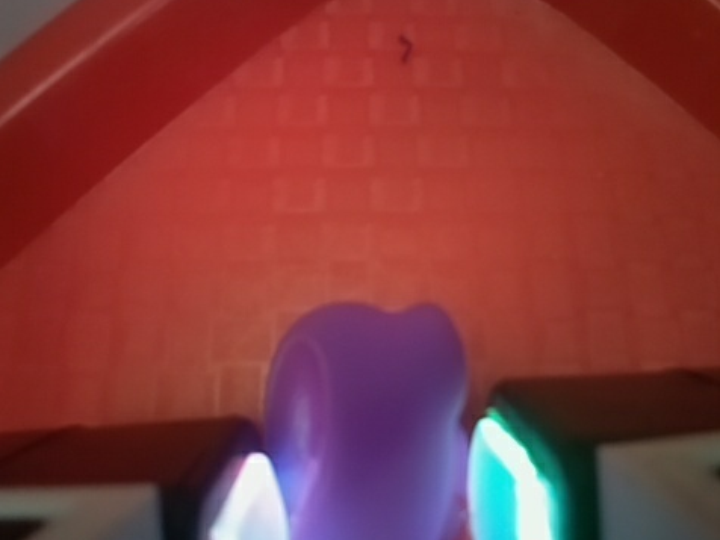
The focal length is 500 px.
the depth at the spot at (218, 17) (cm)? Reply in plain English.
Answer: That's 8.2 cm.
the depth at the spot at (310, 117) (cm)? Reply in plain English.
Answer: That's 8.7 cm.
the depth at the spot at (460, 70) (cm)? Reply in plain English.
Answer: That's 9.0 cm.
